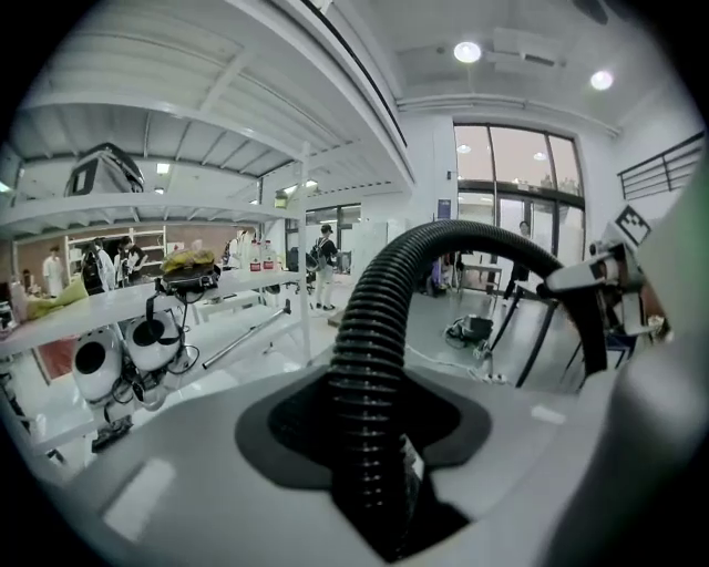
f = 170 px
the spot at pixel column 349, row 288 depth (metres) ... 4.69
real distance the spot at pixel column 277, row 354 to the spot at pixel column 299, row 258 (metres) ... 1.04
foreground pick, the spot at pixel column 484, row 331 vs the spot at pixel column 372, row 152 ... spot at pixel column 484, row 331
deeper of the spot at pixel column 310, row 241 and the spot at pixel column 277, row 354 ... spot at pixel column 310, row 241
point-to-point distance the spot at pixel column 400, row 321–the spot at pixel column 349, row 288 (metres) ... 4.60
